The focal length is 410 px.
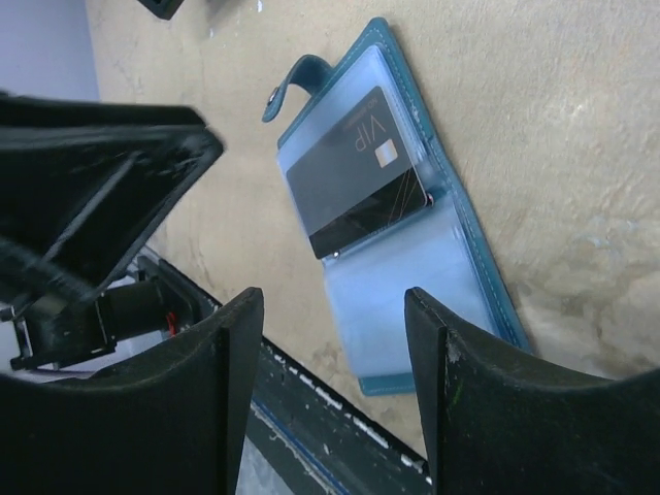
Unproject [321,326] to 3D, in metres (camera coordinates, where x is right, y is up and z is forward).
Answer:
(-0.010, -0.046, 0.257)

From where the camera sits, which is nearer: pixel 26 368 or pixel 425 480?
pixel 425 480

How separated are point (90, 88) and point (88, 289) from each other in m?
0.616

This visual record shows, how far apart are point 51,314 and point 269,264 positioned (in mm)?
154

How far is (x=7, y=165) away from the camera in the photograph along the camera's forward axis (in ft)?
0.439

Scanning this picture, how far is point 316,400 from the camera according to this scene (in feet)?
0.898

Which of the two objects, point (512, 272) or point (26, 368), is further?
point (26, 368)

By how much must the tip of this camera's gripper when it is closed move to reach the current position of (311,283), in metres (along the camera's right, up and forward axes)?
(-0.015, -0.003, 0.106)

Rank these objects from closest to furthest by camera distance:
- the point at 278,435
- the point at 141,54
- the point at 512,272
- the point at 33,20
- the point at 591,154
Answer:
the point at 591,154 < the point at 512,272 < the point at 278,435 < the point at 141,54 < the point at 33,20

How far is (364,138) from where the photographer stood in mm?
178

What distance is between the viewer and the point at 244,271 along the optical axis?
0.329m

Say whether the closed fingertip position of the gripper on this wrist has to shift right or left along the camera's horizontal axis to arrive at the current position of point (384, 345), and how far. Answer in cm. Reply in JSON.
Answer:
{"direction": "right", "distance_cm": 2.4}

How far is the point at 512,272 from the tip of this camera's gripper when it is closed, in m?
0.067

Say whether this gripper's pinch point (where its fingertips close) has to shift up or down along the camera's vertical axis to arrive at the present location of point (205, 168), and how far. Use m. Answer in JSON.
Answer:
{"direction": "up", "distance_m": 0.051}

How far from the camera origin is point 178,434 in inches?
2.81

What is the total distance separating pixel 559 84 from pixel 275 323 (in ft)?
0.780

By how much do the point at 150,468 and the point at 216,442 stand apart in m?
0.028

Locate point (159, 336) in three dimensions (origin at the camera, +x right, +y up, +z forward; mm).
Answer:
(-221, -104, 501)

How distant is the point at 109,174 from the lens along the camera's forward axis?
0.151 meters

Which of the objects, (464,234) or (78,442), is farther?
(464,234)

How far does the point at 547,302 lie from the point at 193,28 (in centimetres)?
32.2

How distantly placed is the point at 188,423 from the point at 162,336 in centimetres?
46.9

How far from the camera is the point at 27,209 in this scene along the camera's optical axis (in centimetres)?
14.2

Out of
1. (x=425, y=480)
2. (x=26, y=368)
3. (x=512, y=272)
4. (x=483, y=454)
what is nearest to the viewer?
(x=483, y=454)

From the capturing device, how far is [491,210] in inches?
5.98

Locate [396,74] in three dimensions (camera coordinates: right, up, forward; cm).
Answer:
(2.4, 7.2, 16.3)

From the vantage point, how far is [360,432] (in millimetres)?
241
